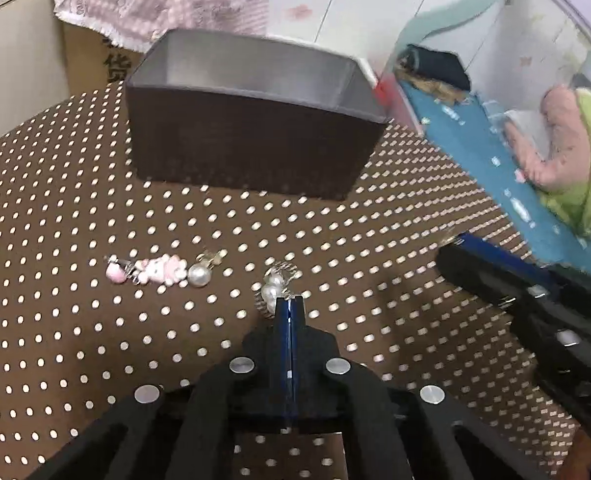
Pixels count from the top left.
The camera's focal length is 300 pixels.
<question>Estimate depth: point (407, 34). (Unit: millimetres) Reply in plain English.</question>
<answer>From the lens, point (407, 34) is about 1152 mm away.</answer>
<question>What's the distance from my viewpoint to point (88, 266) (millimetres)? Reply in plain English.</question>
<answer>By my estimate, point (88, 266) is 133 mm from the camera.</answer>
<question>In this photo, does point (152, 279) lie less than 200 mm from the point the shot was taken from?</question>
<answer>Yes.</answer>
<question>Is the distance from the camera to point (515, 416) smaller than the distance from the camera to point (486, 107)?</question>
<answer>Yes.</answer>
